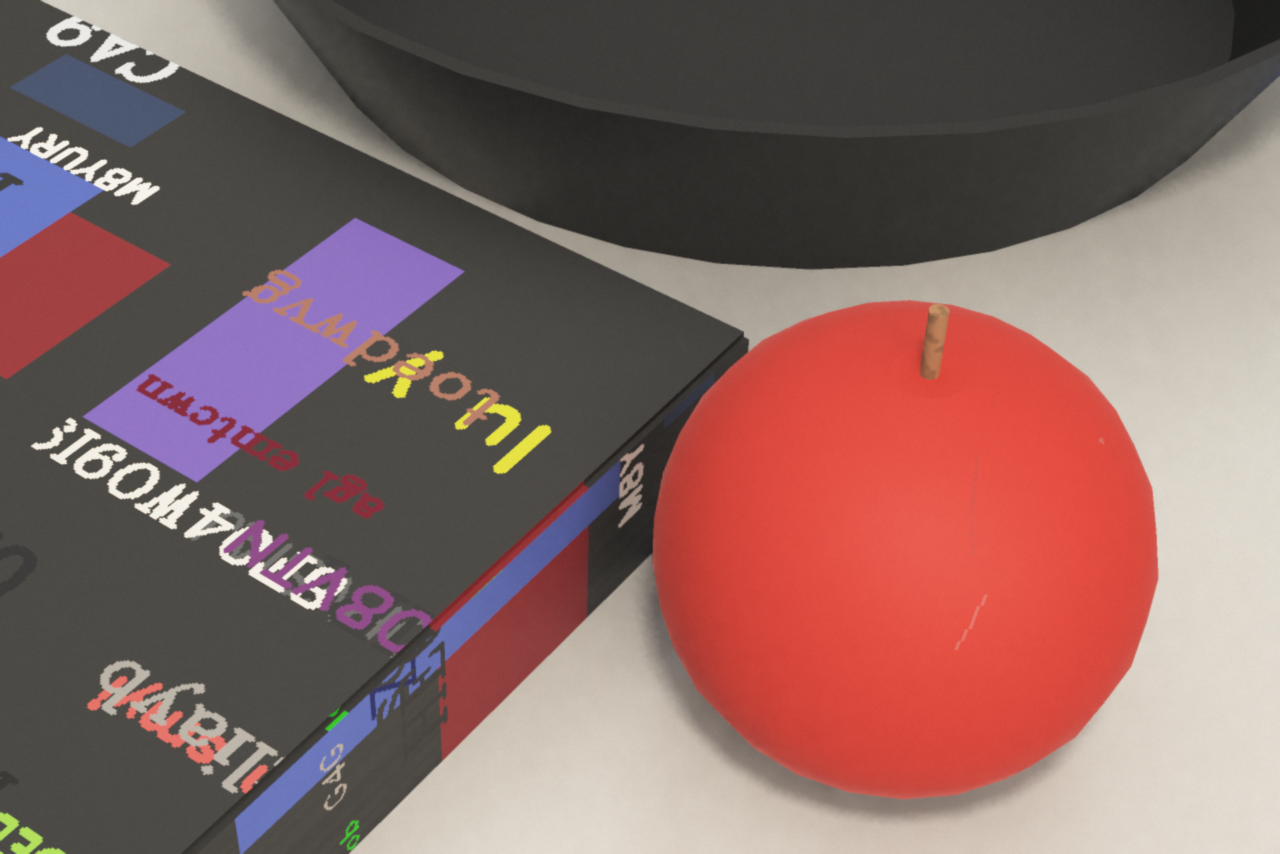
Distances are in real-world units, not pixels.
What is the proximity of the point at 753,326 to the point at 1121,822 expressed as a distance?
114mm

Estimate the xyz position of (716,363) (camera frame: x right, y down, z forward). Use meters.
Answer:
(0.011, -0.009, 0.334)

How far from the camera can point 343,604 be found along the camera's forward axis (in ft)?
0.966

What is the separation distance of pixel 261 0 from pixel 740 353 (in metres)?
0.166

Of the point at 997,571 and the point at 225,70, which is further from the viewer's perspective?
the point at 225,70

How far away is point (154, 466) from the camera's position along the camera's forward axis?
0.313 meters

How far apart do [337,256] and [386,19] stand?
4.26 inches

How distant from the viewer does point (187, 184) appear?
361 mm

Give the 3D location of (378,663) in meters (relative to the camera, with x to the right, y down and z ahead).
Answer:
(-0.033, 0.030, 0.287)

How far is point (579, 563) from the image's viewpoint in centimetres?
32.1

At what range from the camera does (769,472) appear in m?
0.276

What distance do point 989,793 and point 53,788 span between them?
0.125 metres

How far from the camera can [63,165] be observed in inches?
14.32

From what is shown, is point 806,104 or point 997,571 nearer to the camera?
point 997,571

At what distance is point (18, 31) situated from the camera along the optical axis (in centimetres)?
39.2

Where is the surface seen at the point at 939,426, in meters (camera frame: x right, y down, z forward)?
(0.037, 0.000, 0.274)

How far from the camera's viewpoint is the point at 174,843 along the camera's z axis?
0.265 metres

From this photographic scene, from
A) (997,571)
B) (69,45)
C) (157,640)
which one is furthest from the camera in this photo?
(69,45)

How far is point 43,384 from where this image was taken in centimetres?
32.4

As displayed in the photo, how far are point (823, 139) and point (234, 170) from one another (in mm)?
96

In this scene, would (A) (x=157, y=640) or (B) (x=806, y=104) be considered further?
(B) (x=806, y=104)

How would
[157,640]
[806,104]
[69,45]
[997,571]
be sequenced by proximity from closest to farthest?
[997,571], [157,640], [69,45], [806,104]

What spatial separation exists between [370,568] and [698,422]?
0.158 feet
